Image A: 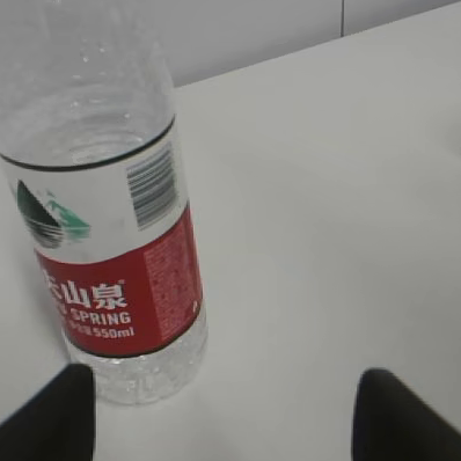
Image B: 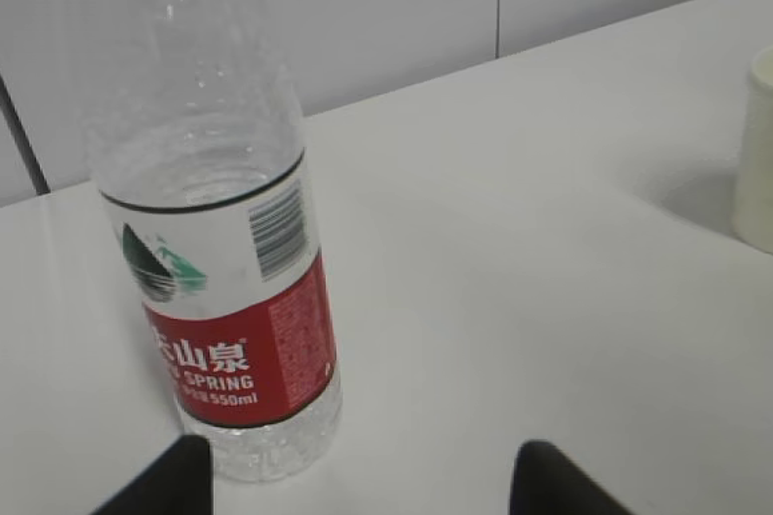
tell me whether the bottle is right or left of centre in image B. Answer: left
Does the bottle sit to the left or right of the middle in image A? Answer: left
